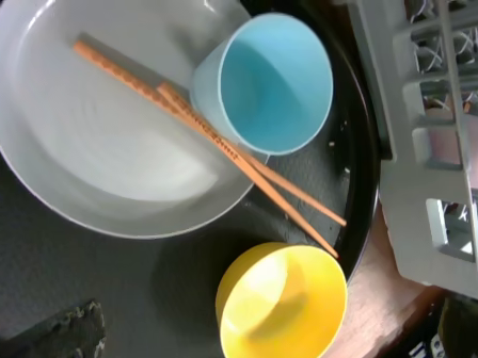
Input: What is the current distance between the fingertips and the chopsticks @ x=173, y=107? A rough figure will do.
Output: Around 19 cm to the chopsticks @ x=173, y=107.
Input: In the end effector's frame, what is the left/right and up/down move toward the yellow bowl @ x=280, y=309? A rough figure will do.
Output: It's 1 cm to the right and 18 cm down.
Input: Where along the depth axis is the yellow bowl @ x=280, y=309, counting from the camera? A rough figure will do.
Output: Close to 34 cm.
